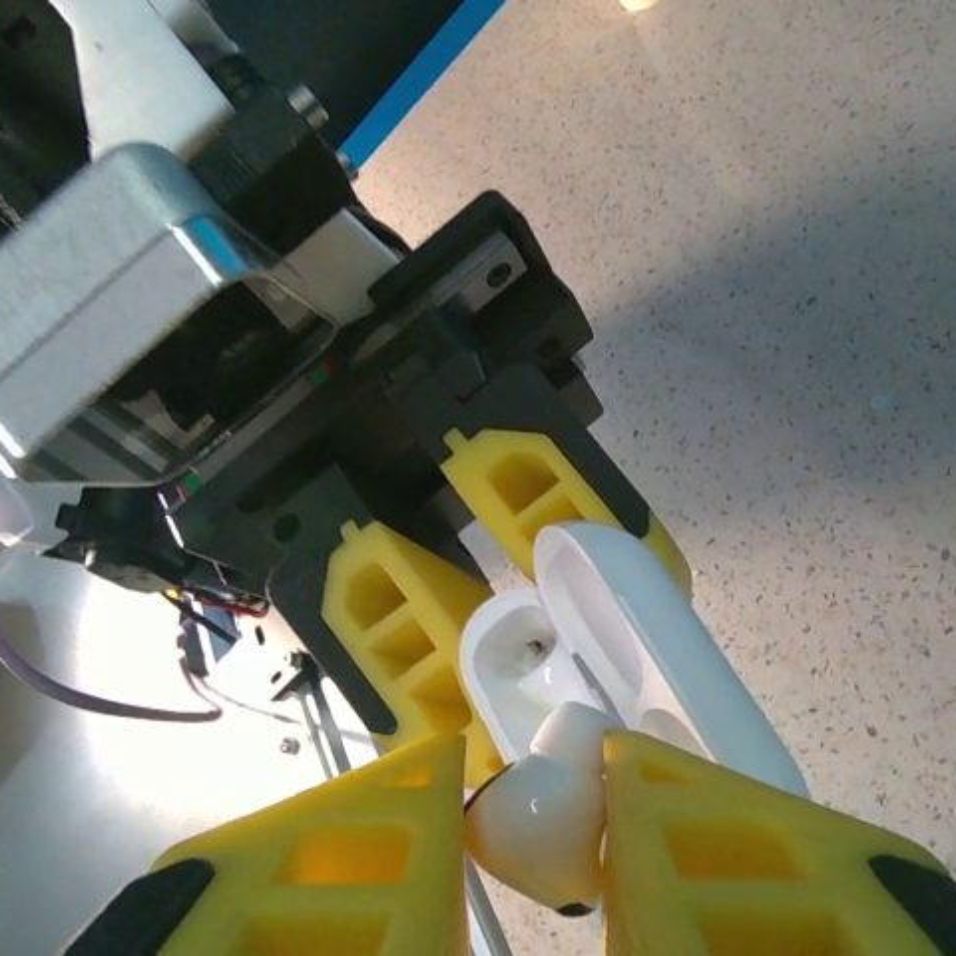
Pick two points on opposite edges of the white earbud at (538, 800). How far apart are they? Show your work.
True span ~ 2.0 cm
Opposite edges: (527, 895), (548, 715)
Span in the image = sqrt((548 - 527)**2 + (895 - 715)**2) = 181 px
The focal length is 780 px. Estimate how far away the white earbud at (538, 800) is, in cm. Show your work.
Distance from the camera = focal length * true span / span in the image = 780 * 2.0 / 181 = 8.6 cm
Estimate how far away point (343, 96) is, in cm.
66.4
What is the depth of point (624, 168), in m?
0.468
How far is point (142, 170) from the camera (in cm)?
9.4
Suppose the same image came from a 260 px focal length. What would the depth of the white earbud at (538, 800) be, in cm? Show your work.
Distance from the camera = focal length * true span / span in the image = 260 * 2.0 / 181 = 2.9 cm
